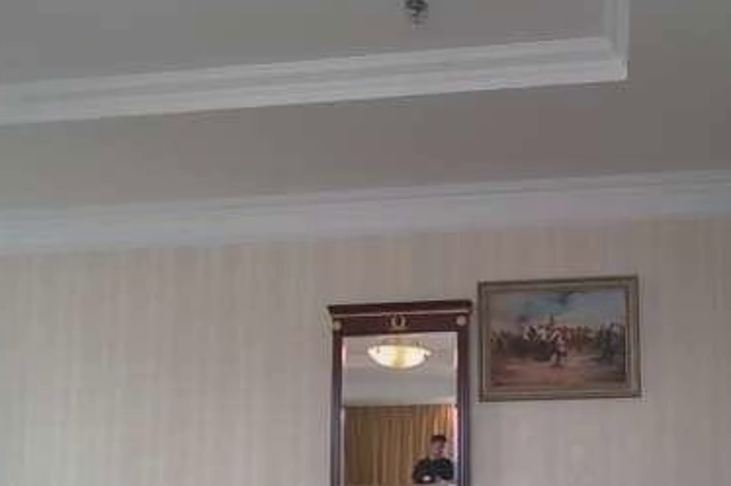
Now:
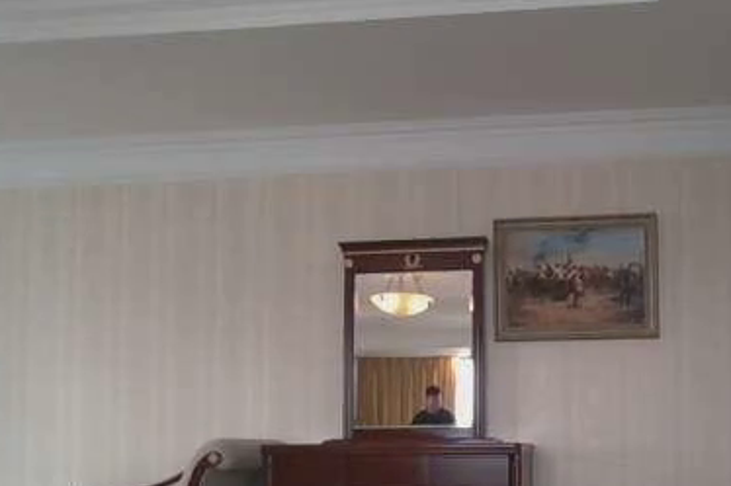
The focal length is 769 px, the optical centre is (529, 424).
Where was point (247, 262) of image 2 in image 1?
[239, 325]
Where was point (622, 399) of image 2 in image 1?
[605, 458]
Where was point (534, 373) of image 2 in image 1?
[518, 433]
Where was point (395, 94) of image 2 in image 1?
[381, 165]
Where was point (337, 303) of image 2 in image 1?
[325, 365]
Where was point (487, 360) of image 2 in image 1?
[471, 420]
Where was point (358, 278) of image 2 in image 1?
[346, 340]
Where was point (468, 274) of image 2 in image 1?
[453, 335]
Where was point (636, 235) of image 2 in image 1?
[617, 296]
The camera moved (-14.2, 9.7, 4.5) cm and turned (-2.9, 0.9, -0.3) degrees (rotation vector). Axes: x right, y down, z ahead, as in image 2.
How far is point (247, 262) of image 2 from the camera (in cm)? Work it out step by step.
In image 1: (239, 325)
Lens distortion: small
With the camera's turn undone = (239, 325) rotated by (2.9, -0.9, 0.3) degrees = (223, 283)
Shift in x = 223 − 247 = -24 px
Pixels from centre = 223 − 529 = -306 px
Depth = (focal length × move right − pixels from centre × move ahead) ÷ shift = (769 × (-14.2) − (-306) × 4.5) ÷ (-24) = (-10919.8 − (-1377)) ÷ (-24) = -9542.8 ÷ (-24) = 397.6 cm
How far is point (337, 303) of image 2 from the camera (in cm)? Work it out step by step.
In image 1: (325, 365)
Lens distortion: small
With the camera's turn undone = (325, 365) rotated by (2.9, -0.9, 0.3) degrees = (311, 324)
Shift in x = 311 − 337 = -26 px
Pixels from centre = 311 − 529 = -218 px
Depth = (focal length × move right − pixels from centre × move ahead) ÷ shift = (769 × (-14.2) − (-218) × 4.5) ÷ (-26) = (-10919.8 − (-981)) ÷ (-26) = -9938.8 ÷ (-26) = 382.3 cm
